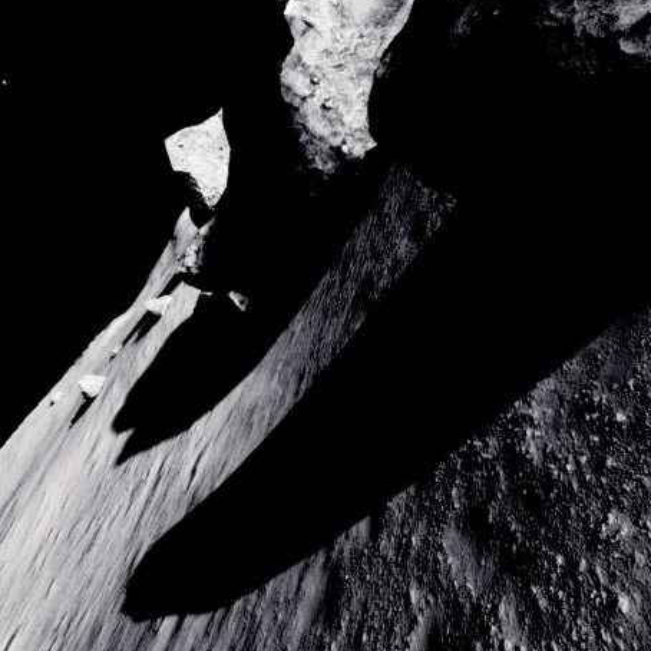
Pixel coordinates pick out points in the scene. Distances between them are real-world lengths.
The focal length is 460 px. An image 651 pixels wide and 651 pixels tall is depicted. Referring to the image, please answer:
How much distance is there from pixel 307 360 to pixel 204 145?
2570 centimetres

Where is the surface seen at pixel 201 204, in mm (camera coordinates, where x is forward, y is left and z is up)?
(34666, 9152, 9096)

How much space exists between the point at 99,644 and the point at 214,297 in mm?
21460

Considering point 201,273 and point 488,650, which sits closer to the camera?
point 488,650

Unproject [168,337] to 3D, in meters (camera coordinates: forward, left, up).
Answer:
(35.03, 11.56, -0.84)

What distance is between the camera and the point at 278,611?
23.2ft

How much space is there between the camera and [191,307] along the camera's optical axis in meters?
35.0

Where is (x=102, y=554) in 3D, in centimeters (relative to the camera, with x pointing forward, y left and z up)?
(2155, 988, -1018)

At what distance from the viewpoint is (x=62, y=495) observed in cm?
3253

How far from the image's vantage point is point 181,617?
36.6 feet

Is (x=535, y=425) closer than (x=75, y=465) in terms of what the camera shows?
Yes

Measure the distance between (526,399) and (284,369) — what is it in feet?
39.0

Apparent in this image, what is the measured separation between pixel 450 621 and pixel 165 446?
22.6m

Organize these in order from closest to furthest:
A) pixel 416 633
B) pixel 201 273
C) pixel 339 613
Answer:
1. pixel 416 633
2. pixel 339 613
3. pixel 201 273

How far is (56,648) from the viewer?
1879 centimetres

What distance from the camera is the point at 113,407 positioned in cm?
3501

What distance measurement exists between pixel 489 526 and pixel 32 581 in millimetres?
31860

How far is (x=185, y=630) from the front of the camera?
1049 cm

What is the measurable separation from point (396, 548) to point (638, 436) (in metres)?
3.05

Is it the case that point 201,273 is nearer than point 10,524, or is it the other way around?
point 201,273

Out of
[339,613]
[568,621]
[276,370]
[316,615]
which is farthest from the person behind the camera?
[276,370]

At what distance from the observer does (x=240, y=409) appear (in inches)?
712

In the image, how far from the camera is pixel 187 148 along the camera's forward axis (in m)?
33.3
